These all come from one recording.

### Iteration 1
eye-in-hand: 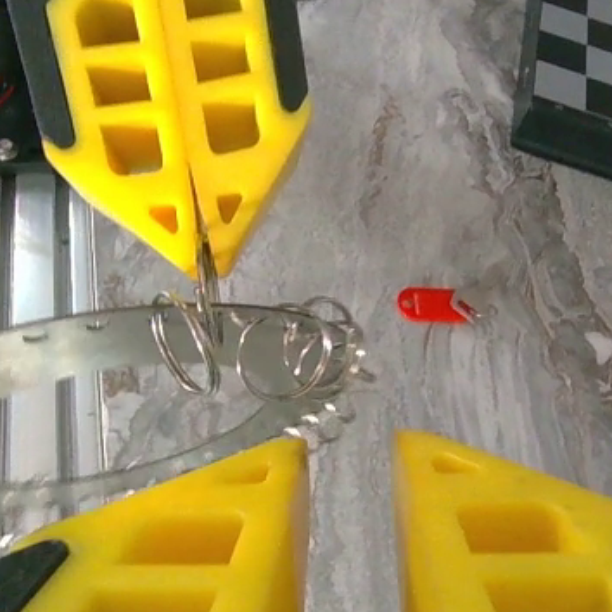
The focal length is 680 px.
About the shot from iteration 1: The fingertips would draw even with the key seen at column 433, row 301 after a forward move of 11 inches.

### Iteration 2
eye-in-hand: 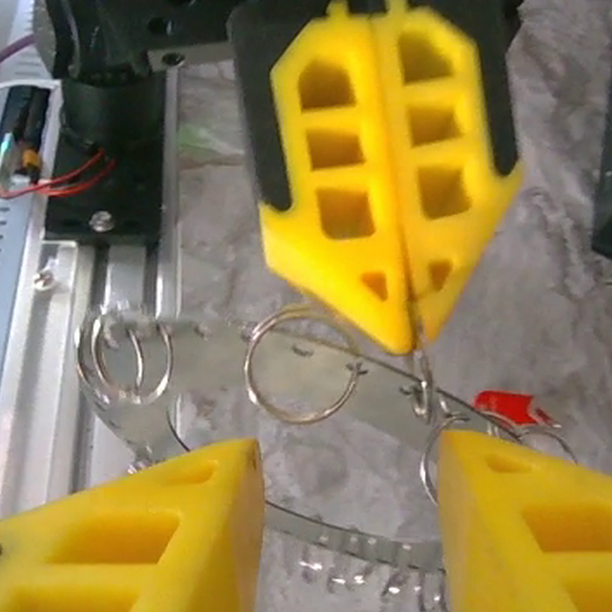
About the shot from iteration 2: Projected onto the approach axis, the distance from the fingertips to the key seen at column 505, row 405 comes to 9 inches.
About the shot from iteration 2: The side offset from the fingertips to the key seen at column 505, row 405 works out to 4 inches right.
